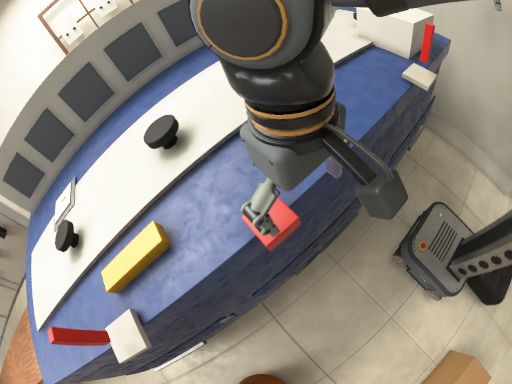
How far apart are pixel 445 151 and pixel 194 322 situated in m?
2.037

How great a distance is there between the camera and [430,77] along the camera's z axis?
0.345 m

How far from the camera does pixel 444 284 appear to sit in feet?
2.156

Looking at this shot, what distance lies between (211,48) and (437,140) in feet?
6.594

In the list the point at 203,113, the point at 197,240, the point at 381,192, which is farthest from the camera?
the point at 203,113

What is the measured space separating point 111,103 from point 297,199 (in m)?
0.951

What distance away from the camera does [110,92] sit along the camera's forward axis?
0.700 metres

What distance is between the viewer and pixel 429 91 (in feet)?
2.199

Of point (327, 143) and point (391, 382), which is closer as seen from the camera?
point (327, 143)

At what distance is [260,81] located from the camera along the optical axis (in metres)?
0.097

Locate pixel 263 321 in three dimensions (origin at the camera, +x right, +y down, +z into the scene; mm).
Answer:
(45, 775, 1069)

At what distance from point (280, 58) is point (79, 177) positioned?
86.9cm

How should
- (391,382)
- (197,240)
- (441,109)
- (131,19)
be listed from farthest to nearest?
(441,109), (391,382), (131,19), (197,240)

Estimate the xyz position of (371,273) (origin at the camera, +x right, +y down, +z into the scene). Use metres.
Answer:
(0.685, 0.483, 1.027)

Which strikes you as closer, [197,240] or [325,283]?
[197,240]

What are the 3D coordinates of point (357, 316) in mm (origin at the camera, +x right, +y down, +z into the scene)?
(581, 713, 934)

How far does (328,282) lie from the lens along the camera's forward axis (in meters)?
1.083

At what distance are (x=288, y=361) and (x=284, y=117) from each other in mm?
1312

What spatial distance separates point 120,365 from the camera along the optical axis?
0.442 meters

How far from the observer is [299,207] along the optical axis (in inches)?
13.77

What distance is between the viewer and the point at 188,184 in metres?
0.400

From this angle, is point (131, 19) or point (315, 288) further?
point (315, 288)

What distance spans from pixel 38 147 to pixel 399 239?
6.743 feet
